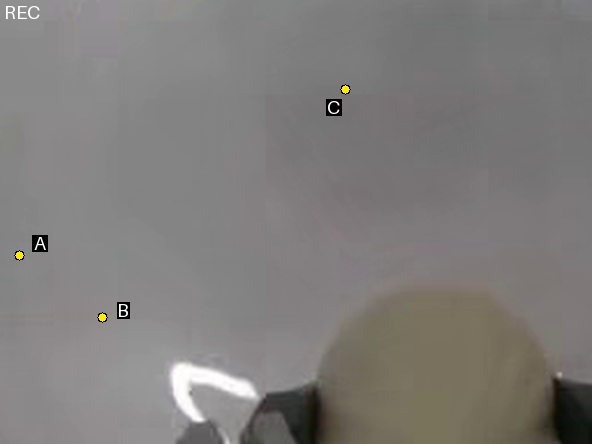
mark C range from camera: 297 millimeters.
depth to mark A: 304 millimeters.
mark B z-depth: 305 millimeters.
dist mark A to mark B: 38 millimeters.
